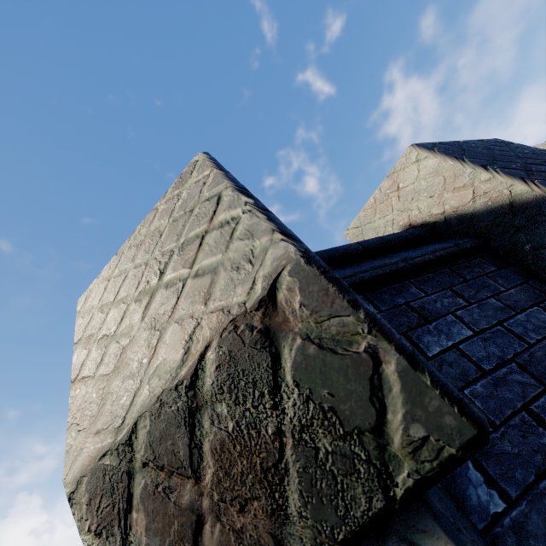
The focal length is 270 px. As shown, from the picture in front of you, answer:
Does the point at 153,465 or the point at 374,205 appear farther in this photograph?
the point at 374,205

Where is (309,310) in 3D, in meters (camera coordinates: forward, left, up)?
(0.82, -0.11, -0.11)

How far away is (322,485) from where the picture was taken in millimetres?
735

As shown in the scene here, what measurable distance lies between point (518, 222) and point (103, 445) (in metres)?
2.62

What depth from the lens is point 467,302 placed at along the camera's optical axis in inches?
61.9

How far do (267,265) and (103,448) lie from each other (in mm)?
948

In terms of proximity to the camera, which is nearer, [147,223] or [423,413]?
[423,413]

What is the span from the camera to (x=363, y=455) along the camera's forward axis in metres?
0.71

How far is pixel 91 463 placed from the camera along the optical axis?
3.46 ft

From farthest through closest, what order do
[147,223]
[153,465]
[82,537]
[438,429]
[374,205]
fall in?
[374,205] → [147,223] → [82,537] → [153,465] → [438,429]

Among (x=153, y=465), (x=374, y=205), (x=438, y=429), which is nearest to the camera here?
(x=438, y=429)

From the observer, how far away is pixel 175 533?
875 millimetres

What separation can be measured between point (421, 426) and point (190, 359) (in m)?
0.72

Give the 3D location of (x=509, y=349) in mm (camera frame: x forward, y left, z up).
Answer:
(1321, -1146, -370)

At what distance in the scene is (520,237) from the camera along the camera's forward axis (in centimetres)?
183

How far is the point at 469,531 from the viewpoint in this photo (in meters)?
0.73

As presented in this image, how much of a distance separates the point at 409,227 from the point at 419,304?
1.31 meters

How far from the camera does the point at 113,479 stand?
3.28ft

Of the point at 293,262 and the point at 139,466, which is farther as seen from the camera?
the point at 139,466

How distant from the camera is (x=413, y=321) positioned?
1.42 m

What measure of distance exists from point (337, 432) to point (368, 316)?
0.32 metres

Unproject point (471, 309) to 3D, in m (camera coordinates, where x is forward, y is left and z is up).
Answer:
(1.53, -1.11, -0.20)

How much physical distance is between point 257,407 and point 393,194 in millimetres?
2489
